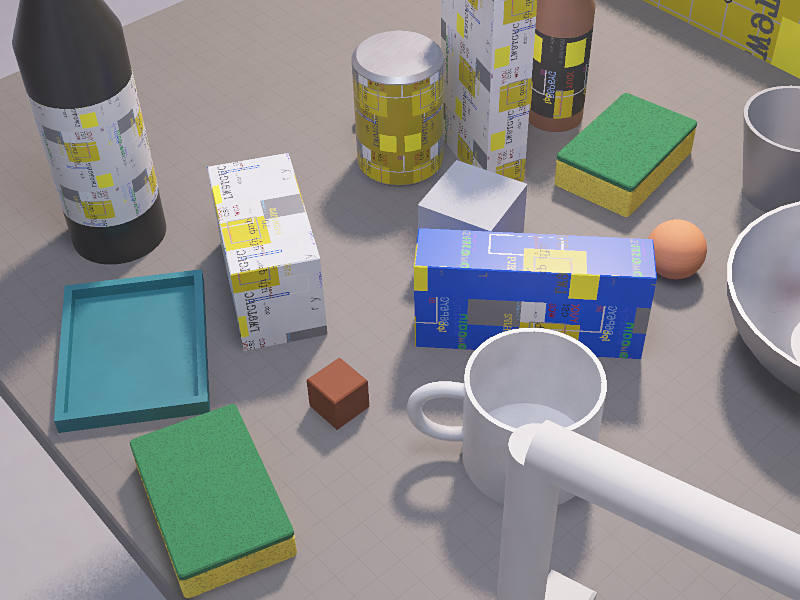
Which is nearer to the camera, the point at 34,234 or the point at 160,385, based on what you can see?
the point at 160,385

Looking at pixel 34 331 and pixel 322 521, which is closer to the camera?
pixel 322 521

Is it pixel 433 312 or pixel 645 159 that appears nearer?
pixel 433 312

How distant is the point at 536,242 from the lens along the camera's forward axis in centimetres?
78.6

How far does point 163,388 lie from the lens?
0.803 m

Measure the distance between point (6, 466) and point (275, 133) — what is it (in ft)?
3.410

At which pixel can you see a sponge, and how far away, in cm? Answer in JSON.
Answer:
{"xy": [213, 500], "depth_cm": 70.6}

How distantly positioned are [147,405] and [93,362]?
0.070 metres

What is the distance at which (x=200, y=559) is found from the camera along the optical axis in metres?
0.677

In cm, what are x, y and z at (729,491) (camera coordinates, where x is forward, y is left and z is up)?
(73.6, -21.4, -12.4)

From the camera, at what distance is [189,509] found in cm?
70.2

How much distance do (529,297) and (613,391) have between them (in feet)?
0.298

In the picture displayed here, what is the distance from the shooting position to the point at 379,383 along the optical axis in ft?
2.646

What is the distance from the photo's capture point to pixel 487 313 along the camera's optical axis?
798 millimetres

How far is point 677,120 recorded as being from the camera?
0.960m

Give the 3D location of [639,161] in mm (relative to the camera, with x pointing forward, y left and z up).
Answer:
(922, -195, 113)

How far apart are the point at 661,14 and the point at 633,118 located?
230 mm

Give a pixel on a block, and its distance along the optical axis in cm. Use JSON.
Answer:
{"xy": [338, 393], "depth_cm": 76.2}

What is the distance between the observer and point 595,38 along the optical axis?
1.112 m
